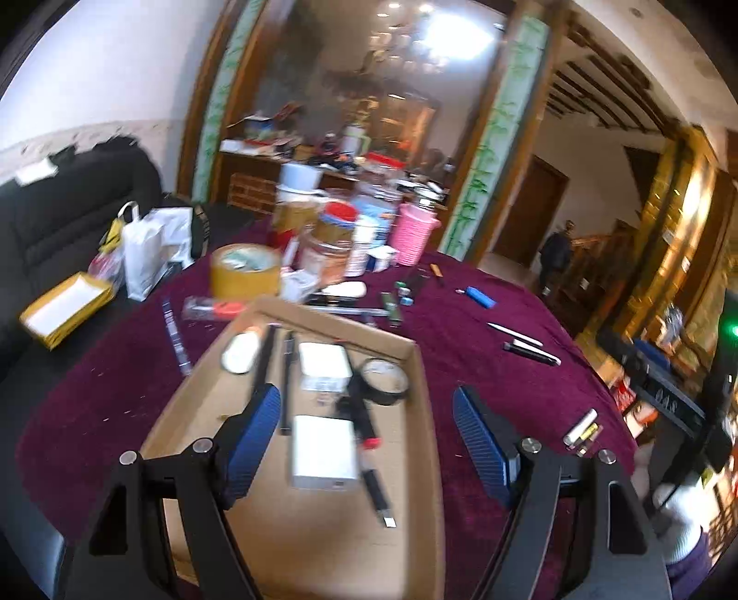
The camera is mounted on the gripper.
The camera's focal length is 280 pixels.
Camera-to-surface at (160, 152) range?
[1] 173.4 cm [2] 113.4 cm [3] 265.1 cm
2
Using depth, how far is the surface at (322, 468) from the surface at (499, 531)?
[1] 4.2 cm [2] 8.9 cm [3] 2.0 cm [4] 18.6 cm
4
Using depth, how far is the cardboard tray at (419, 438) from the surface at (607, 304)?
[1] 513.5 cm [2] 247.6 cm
2
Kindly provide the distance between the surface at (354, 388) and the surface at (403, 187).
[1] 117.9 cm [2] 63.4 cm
1
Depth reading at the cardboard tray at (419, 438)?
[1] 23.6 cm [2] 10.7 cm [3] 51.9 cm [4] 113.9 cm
1
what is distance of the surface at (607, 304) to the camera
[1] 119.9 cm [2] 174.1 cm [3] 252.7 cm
2
